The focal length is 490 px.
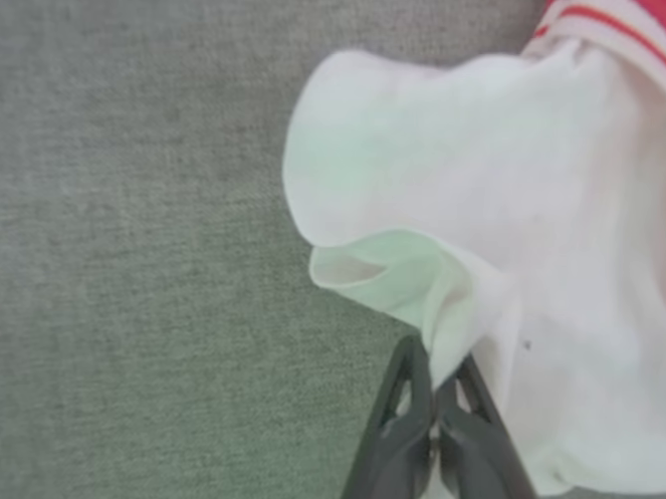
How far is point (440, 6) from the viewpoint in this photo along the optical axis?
11.4 centimetres

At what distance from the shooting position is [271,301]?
0.119 meters

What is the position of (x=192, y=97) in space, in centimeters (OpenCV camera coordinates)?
(-3.0, -3.3, 11.8)

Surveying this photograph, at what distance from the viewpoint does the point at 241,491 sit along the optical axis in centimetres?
12.5

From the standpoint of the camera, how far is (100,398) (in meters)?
0.124

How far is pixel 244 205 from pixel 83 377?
54 millimetres

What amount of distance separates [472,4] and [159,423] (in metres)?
0.123

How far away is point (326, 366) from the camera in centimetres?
12.0

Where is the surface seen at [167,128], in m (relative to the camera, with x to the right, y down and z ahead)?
(-0.036, -0.027, 0.119)

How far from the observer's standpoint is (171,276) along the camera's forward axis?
0.120 m

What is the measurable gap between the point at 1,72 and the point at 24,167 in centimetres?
2.1

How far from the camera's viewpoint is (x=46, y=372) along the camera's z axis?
0.124m

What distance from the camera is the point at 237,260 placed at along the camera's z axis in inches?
4.69

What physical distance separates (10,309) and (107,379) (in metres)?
0.026

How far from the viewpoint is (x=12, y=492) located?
12.8 cm

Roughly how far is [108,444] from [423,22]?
4.85 inches

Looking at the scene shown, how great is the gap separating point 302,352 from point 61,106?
0.247ft

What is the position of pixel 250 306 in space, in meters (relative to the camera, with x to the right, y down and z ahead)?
(-0.018, 0.013, 0.120)
